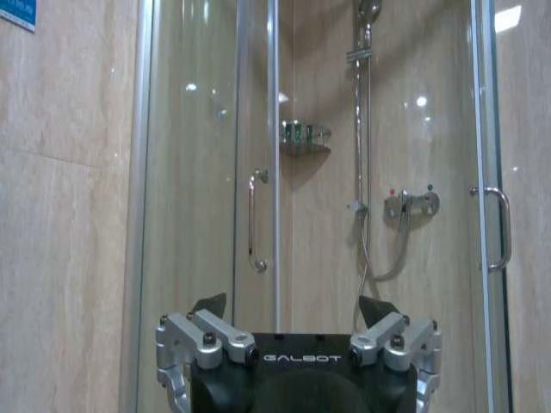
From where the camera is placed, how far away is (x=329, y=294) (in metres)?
1.316

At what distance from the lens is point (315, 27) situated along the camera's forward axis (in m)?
1.504

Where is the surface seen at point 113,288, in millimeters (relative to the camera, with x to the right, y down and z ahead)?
(-454, 164, 755)

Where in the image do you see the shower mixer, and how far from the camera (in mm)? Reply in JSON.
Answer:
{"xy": [411, 203], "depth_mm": 1114}

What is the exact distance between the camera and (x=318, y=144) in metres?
1.383

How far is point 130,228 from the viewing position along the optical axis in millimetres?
787

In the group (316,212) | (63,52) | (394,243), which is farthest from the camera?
(316,212)

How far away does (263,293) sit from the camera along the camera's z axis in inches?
22.39

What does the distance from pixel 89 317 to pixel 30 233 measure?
0.200m

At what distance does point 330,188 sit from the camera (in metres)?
1.368

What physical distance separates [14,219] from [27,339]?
0.198 metres

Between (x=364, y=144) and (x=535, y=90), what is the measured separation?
1.976 ft

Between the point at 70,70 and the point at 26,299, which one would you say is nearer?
the point at 26,299

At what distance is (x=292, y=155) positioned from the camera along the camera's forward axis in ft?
4.855

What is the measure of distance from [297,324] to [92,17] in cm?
118.6

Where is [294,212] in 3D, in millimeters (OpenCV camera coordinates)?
(76, 14, 1465)

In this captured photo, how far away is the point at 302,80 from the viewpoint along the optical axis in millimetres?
1522

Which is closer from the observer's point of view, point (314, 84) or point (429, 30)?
point (429, 30)
